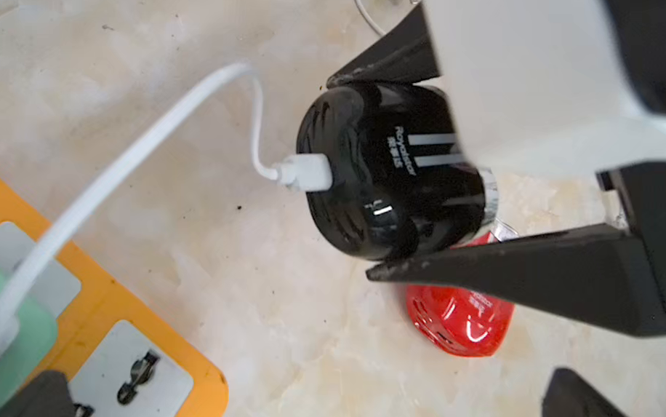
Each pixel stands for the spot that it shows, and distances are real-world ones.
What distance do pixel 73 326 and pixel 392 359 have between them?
0.150m

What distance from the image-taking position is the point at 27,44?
206 millimetres

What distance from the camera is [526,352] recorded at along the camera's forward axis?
0.299 meters

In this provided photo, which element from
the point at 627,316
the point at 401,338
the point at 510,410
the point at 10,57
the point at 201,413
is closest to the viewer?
the point at 627,316

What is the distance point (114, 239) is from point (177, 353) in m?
0.058

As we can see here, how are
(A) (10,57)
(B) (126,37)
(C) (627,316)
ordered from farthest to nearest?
(B) (126,37)
(A) (10,57)
(C) (627,316)

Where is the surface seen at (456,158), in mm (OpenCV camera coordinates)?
(40, -17, 163)

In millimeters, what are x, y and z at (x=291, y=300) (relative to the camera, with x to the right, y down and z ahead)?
(-20, 38, 239)

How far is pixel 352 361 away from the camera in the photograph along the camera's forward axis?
246 mm

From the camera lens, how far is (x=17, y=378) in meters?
0.119

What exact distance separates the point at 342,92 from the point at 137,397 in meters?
0.116

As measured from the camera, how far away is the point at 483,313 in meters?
0.248

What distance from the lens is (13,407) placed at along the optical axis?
0.085 meters

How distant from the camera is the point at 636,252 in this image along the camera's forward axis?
0.110 metres

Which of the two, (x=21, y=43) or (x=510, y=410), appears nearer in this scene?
(x=21, y=43)

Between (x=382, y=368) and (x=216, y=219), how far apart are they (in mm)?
105

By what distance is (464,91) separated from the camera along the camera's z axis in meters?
0.061

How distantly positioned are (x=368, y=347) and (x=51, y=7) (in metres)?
0.215

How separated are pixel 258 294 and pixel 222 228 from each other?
0.033 metres

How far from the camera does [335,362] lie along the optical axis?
0.242 m

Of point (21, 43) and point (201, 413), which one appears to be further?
point (21, 43)

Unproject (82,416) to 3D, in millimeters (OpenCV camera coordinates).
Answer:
(-78, 59, 161)
